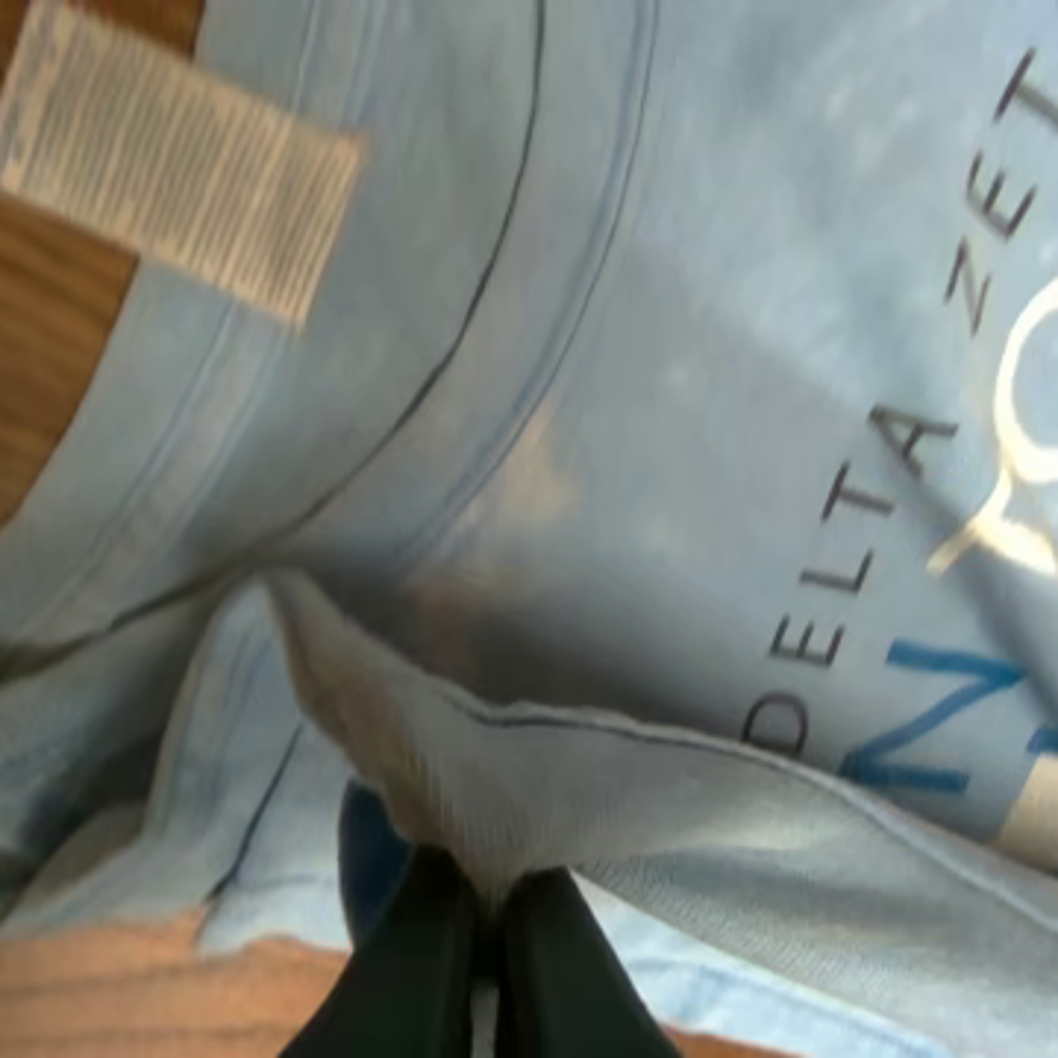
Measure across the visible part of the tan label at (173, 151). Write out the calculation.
Real size ≈ 2.6 cm
Edges: (130, 245), (207, 77)
Size in the image = √((207 - 130)² + (245 - 77)²) = 185 px
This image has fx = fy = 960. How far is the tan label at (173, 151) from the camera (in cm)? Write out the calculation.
Depth = focal length · real size / size in the image = 960 · 2.6 / 185 = 13.5 cm
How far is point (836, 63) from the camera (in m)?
0.151
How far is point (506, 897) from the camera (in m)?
0.079
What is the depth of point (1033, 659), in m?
0.196
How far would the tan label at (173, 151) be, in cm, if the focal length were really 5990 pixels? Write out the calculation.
Depth = focal length · real size / size in the image = 5990 · 2.6 / 185 = 84.2 cm
